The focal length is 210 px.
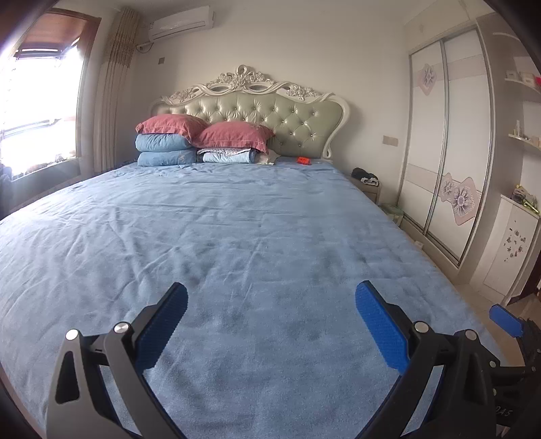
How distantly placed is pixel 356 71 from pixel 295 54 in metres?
0.651

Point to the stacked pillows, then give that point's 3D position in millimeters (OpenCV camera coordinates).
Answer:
(200, 139), at (-579, -696, 1506)

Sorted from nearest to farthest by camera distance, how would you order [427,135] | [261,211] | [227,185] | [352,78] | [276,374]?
[276,374], [261,211], [227,185], [427,135], [352,78]

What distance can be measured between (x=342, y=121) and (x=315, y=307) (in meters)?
1.962

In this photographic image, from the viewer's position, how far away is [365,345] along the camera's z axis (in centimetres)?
20.5

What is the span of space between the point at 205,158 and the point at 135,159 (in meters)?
1.081

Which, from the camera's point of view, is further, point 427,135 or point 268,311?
point 427,135

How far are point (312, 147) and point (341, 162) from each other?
0.378 metres

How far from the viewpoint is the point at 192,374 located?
0.536ft

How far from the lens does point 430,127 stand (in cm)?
135.5

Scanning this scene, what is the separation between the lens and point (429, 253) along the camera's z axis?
139.5cm

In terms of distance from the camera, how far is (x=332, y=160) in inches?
79.10

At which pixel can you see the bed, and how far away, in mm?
(237, 219), 550 mm

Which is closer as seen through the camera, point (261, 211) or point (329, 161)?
point (261, 211)

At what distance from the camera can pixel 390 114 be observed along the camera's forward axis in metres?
1.723

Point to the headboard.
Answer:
(250, 111)

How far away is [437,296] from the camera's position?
282 mm

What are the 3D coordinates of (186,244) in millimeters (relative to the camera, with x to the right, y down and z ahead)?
(-179, 39, 411)

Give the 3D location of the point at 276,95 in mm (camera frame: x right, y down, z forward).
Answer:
(44, -1252, 1716)

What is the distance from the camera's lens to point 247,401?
0.469ft
